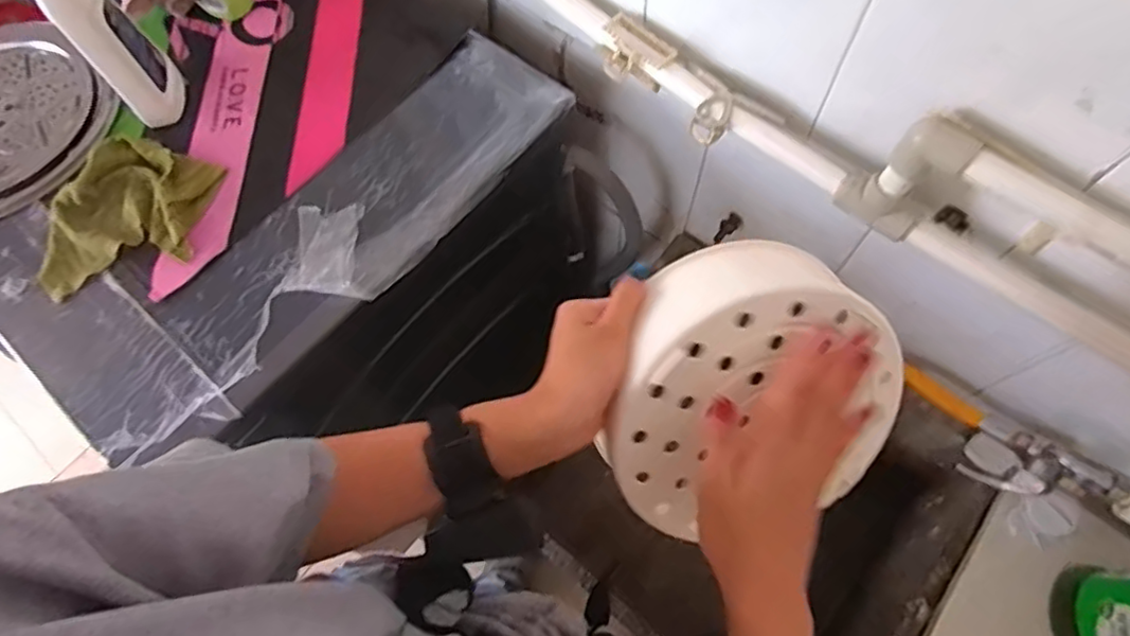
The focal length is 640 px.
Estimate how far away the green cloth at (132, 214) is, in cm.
62.5
